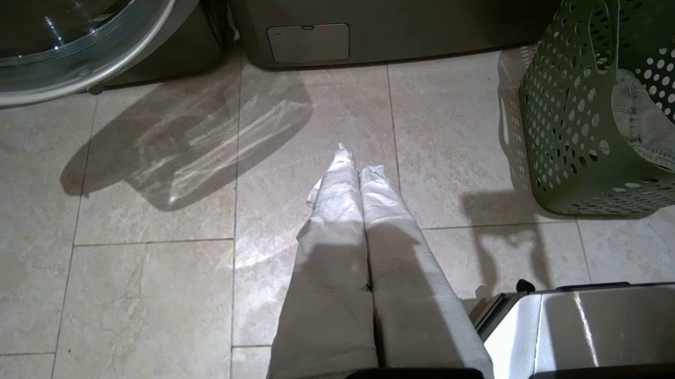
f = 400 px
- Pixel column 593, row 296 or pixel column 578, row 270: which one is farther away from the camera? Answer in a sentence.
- Pixel column 578, row 270 sits farther back.
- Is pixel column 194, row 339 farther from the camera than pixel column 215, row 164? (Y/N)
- N.
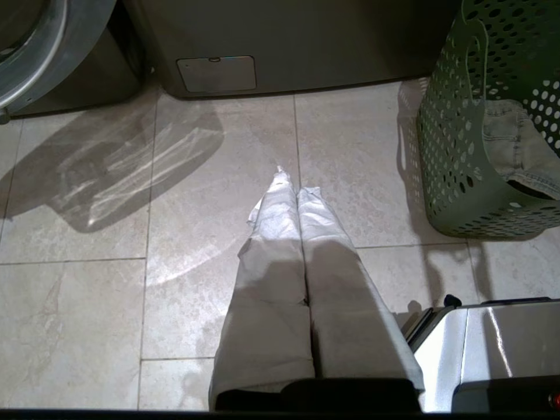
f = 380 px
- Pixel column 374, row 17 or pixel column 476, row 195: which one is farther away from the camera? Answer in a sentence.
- Pixel column 374, row 17 sits farther back.
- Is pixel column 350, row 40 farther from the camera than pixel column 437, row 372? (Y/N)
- Y.
